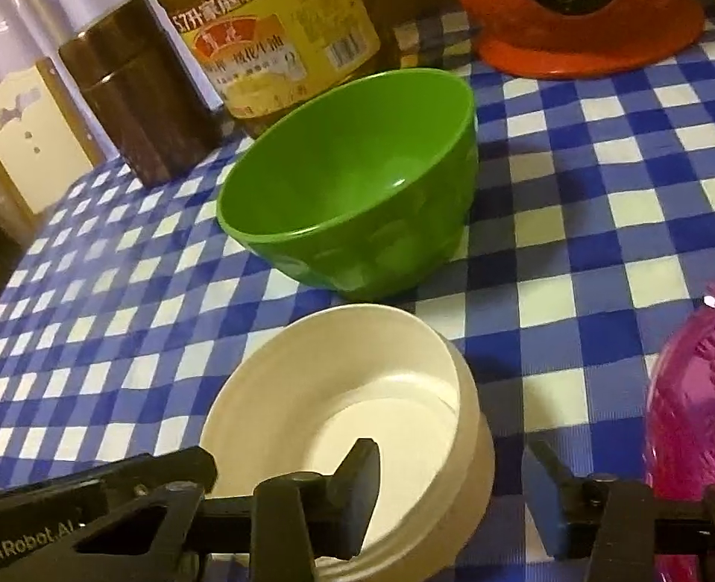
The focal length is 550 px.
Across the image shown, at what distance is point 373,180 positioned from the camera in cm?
35.7

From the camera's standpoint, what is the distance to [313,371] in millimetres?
255

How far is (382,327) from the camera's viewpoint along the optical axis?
0.779 ft

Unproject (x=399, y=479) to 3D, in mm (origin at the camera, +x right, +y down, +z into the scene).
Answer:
(17, 80, 227)

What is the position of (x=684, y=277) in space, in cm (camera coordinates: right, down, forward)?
(15.3, -0.8, 23.0)

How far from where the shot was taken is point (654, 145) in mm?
298

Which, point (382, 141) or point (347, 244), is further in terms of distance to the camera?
point (382, 141)

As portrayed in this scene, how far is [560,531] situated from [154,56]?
56.8 cm

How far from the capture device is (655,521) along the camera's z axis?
0.073m

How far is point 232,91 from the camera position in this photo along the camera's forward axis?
1.494 ft

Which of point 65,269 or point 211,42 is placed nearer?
point 211,42

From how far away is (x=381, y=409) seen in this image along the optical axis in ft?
0.839

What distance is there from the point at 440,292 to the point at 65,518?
0.701ft

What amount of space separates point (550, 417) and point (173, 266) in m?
0.336

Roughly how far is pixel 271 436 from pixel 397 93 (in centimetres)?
21.3

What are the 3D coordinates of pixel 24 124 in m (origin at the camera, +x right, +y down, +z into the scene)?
(-0.962, -0.472, 1.329)

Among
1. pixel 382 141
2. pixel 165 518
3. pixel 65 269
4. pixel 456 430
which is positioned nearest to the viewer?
pixel 165 518

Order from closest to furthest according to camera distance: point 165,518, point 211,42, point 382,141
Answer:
1. point 165,518
2. point 382,141
3. point 211,42

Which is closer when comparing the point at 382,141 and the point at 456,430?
the point at 456,430

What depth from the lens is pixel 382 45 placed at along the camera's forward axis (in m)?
0.459

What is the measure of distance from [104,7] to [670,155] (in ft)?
5.334

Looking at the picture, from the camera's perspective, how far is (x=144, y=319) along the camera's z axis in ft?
1.353

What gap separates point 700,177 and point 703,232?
0.046 m
